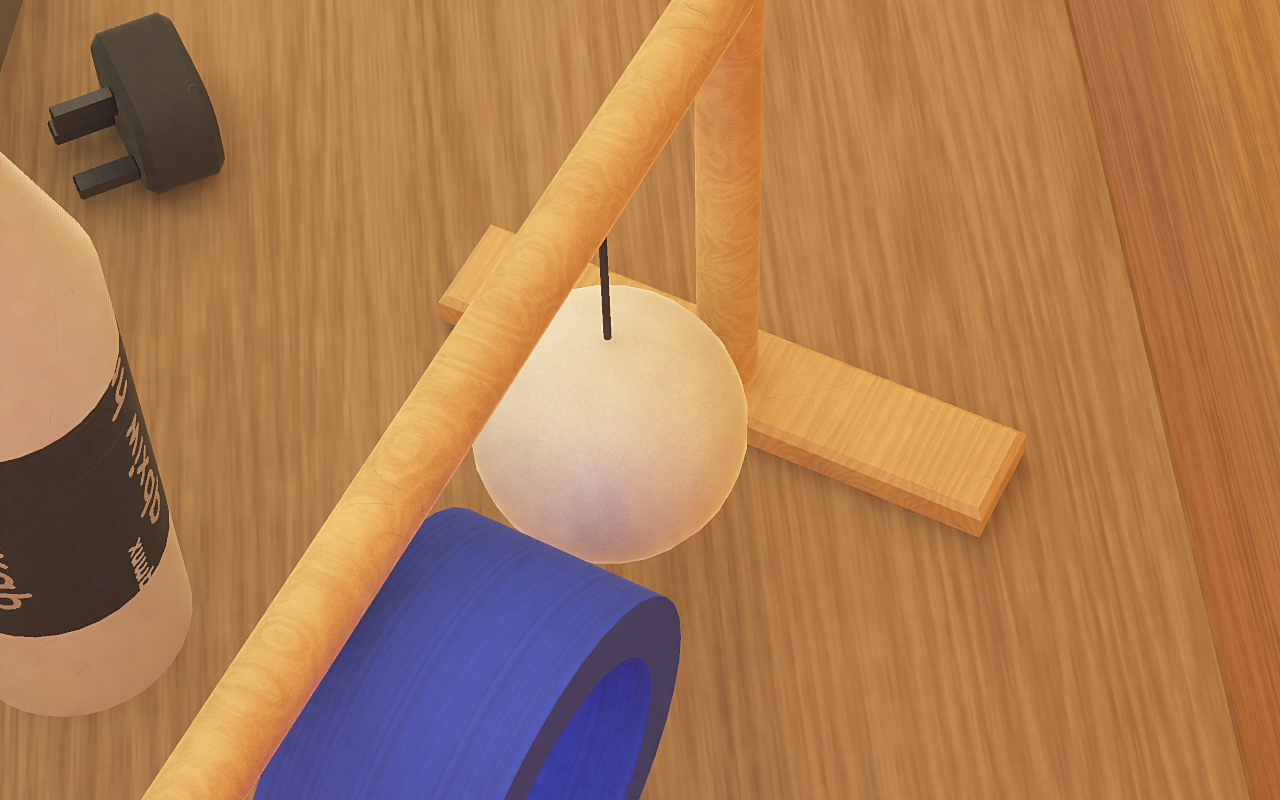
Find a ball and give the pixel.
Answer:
(617, 429)

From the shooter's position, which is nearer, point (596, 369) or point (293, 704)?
point (293, 704)

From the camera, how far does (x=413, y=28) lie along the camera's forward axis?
2.900 ft

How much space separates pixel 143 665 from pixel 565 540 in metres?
0.12

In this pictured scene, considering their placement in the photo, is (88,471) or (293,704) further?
(88,471)

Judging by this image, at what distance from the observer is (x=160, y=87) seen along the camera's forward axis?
824mm

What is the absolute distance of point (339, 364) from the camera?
2.674 ft

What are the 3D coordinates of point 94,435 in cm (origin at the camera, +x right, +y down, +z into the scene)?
(-12.3, 0.8, 67.4)

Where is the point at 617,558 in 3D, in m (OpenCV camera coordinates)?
(-0.005, 0.037, 0.708)

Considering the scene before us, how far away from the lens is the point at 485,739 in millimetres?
581

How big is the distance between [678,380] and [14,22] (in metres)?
0.30

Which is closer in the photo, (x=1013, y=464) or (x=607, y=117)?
(x=607, y=117)

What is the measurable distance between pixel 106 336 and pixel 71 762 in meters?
0.14

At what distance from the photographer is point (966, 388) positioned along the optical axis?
0.81m

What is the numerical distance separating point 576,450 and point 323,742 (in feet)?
0.40

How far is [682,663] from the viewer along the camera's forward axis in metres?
0.76

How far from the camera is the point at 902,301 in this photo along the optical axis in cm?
82.3

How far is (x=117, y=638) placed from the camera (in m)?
0.73
